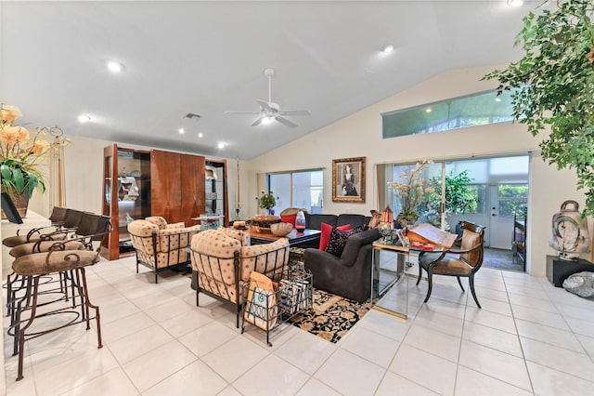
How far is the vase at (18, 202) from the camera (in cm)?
211.9
